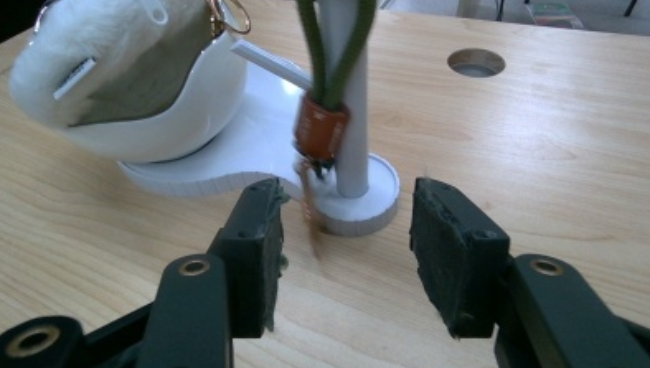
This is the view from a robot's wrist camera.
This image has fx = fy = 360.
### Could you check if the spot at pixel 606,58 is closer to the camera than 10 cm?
No.

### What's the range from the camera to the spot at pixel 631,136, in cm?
It's about 25.2 cm away.

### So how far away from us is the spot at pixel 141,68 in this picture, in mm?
It's about 178 mm away.

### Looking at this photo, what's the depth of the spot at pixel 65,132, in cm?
That's 19.1 cm.

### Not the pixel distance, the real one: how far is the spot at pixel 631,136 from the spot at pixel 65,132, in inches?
Straight line: 14.1 in.

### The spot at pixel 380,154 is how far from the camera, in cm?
About 25.9 cm.

